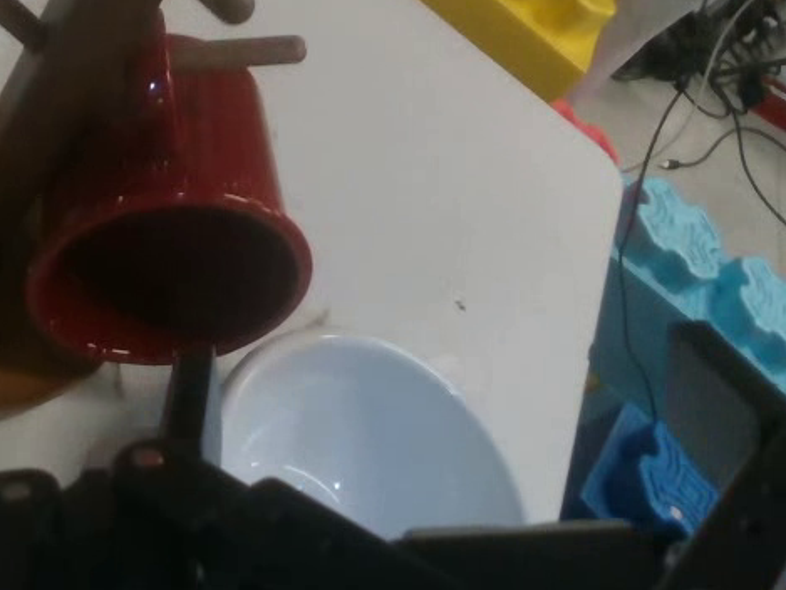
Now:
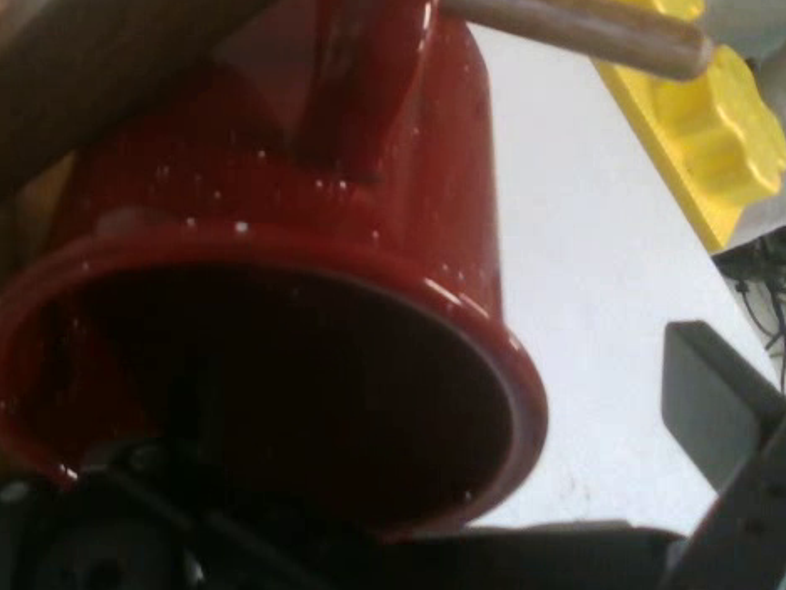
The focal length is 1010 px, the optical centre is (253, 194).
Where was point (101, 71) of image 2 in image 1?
[39, 150]
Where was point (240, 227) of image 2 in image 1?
[120, 198]
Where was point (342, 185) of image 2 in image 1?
[165, 163]
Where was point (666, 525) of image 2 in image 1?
[528, 288]
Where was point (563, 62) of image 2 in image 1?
out of view
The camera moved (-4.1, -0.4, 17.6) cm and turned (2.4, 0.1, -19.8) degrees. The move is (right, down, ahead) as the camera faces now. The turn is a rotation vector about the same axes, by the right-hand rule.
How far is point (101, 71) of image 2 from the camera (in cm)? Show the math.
Match in image 1: (39, 150)
Lens distortion: small
With the camera's turn undone = (39, 150) rotated by (-2.4, -0.1, 19.8) degrees = (58, 121)
Disparity in y = 121 − 71 = 50 px
Pixels from centre = 121 − 194 = -73 px
Depth = (focal length × move down − pixels from centre × move ahead) / disparity = (1010 × (-0.4) − (-73) × 17.6) / 50 = (-404 − (-1284.8)) / 50 = 880.8 / 50 = 17.6 cm
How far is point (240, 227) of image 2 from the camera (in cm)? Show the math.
Match in image 1: (120, 198)
Lens distortion: small
With the camera's turn undone = (120, 198) rotated by (-2.4, -0.1, 19.8) degrees = (118, 194)
Disparity in x = 118 − 240 = -122 px
Pixels from centre = 118 − 253 = -135 px
Depth = (focal length × move right − pixels from centre × move ahead) / disparity = (1010 × (-4.1) − (-135) × 17.6) / (-122) = (-4141 − (-2376)) / (-122) = -1765 / (-122) = 14.5 cm
